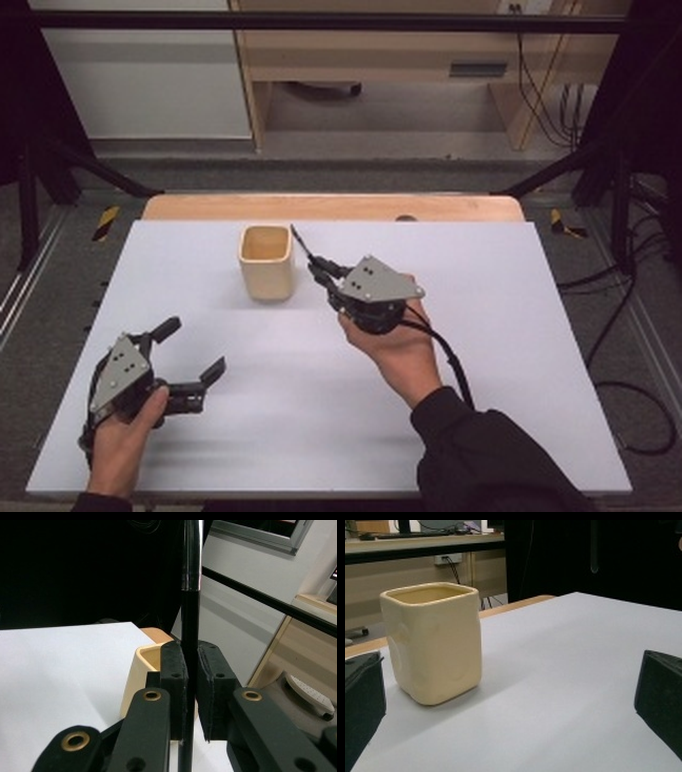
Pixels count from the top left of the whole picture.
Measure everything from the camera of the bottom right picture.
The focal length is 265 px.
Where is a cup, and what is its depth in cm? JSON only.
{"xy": [433, 642], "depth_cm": 23.8}
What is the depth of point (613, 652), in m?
0.372
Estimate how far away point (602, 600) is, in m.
0.618
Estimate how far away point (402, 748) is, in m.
0.222
